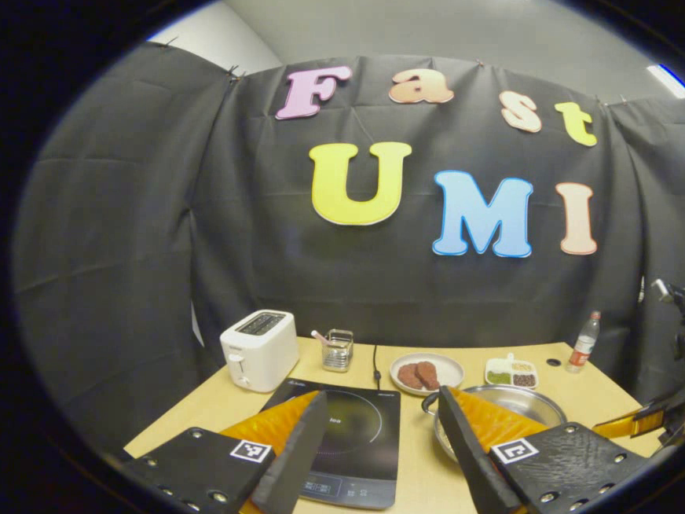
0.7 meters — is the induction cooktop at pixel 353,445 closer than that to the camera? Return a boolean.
True
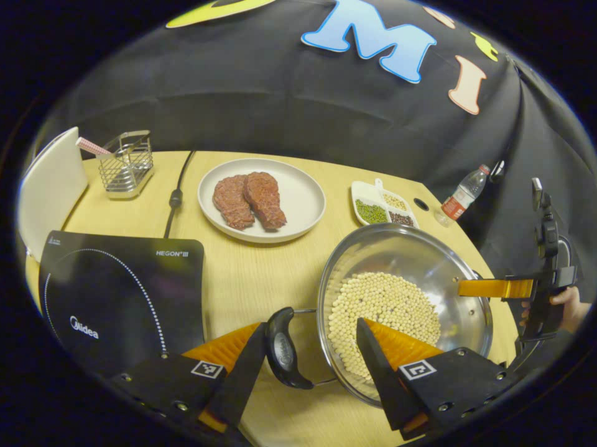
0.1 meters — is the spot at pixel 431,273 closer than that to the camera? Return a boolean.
False
